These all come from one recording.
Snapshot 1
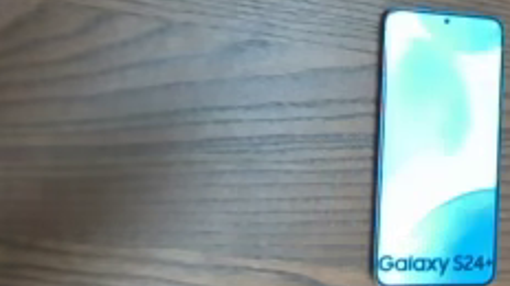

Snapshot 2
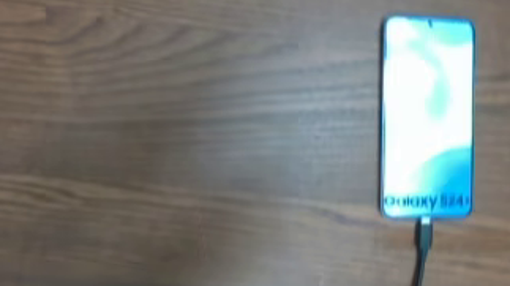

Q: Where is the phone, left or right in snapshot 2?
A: Right.
